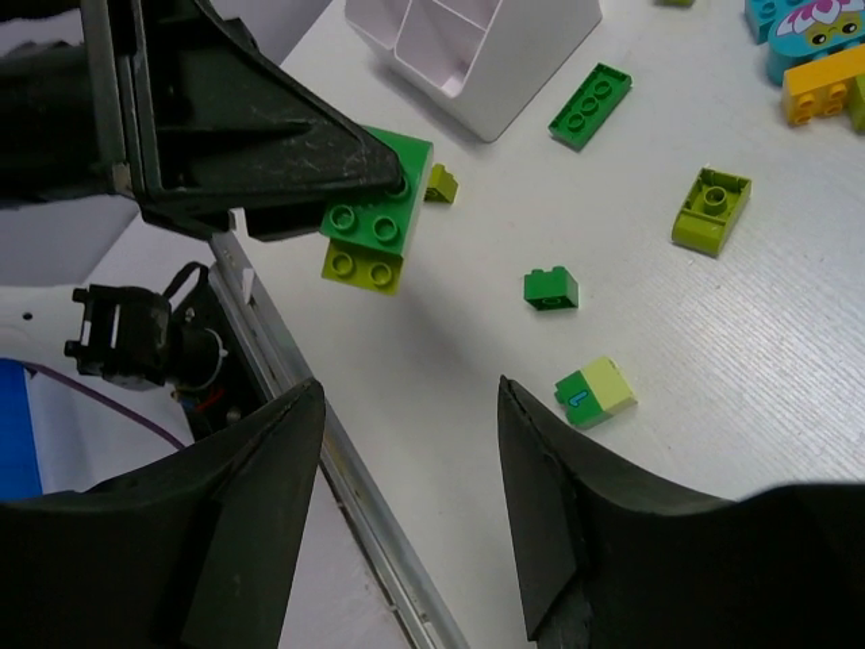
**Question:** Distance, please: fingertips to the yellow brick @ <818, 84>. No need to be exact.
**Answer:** About 34 cm

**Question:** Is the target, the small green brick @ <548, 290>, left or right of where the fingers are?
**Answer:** Right

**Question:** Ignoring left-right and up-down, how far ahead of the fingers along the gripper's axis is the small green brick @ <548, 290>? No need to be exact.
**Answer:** About 18 cm

